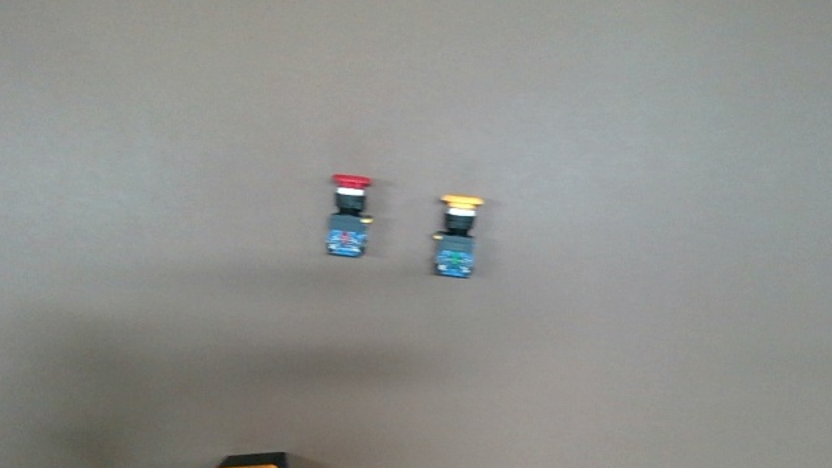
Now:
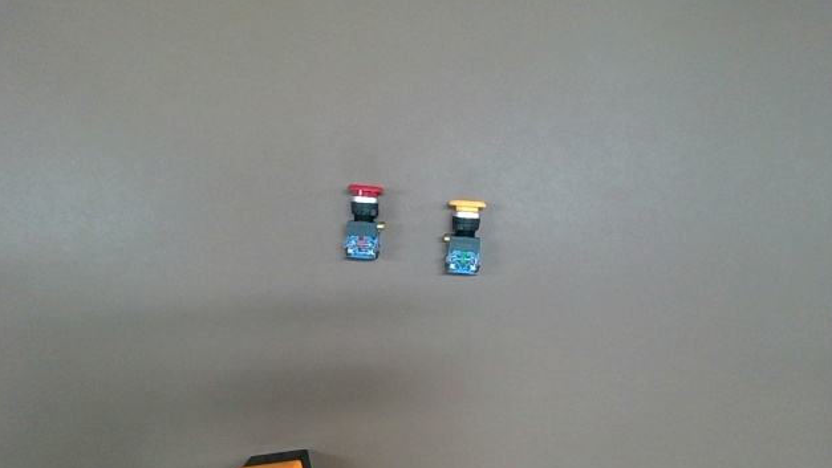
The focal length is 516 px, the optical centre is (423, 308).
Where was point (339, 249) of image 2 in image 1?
[320, 244]
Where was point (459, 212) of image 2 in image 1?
[452, 209]
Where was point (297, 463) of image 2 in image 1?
[273, 467]
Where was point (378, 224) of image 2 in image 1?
[364, 218]
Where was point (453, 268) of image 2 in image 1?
[443, 269]
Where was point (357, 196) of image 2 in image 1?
[342, 188]
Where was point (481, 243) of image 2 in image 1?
[475, 242]
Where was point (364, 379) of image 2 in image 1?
[346, 382]
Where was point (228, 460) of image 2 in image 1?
[203, 460]
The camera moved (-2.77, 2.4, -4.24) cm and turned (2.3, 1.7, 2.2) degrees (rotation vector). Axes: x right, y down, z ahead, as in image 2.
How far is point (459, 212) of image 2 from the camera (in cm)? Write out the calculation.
In image 1: (452, 209)
Lens distortion: small
Without the rotation = (452, 209) rotated by (-2.3, -1.7, -2.2) degrees = (433, 230)
Disparity in x = 433 − 459 = -26 px
Pixels from centre = 433 − 423 = 10 px
Depth = (focal length × move right − pixels from centre × move ahead) ÷ disparity = (516 × (-2.77) − 10 × (-4.24)) ÷ (-26) = (-1429.32 − (-42.4)) ÷ (-26) = -1386.92 ÷ (-26) = 53.3 cm
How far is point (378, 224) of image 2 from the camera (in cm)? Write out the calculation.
In image 1: (364, 218)
Lens distortion: small
Without the rotation = (364, 218) rotated by (-2.3, -1.7, -2.2) degrees = (346, 242)
Disparity in x = 346 − 378 = -32 px
Pixels from centre = 346 − 423 = -77 px
Depth = (focal length × move right − pixels from centre × move ahead) ÷ disparity = (516 × (-2.77) − (-77) × (-4.24)) ÷ (-32) = (-1429.32 − 326.48) ÷ (-32) = -1755.8 ÷ (-32) = 54.9 cm
